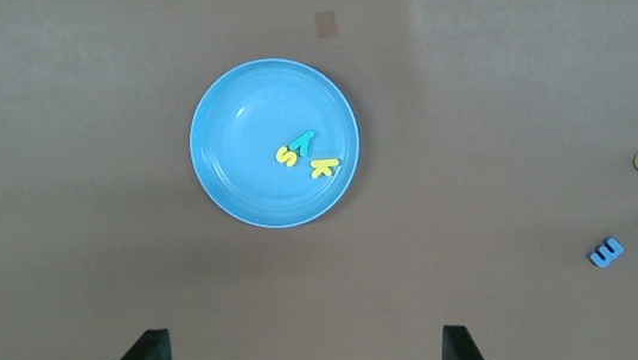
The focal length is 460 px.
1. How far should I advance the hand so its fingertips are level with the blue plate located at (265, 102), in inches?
15.4 inches
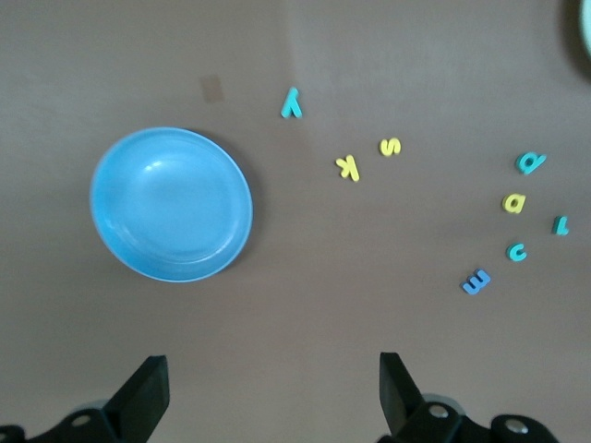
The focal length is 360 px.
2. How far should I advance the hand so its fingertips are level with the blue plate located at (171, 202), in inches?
11.9 inches
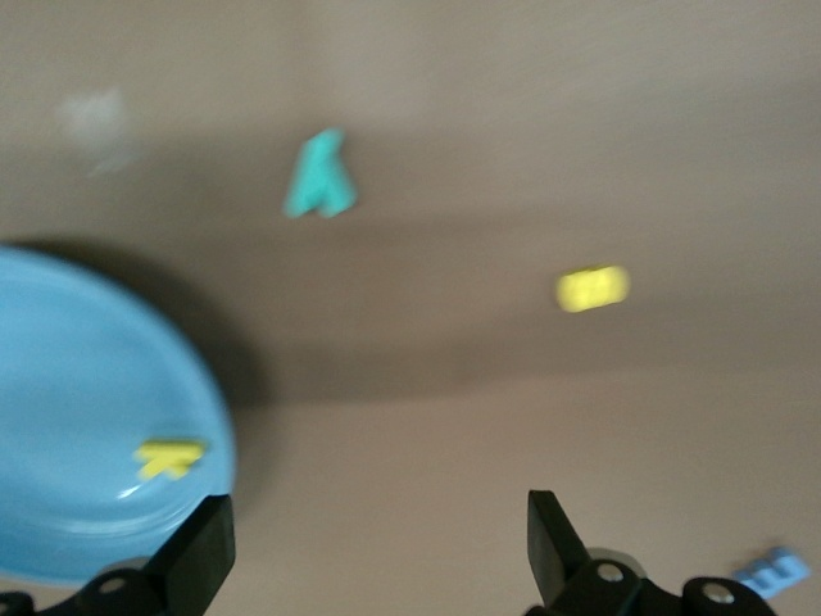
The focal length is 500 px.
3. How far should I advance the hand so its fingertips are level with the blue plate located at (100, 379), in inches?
3.5 inches
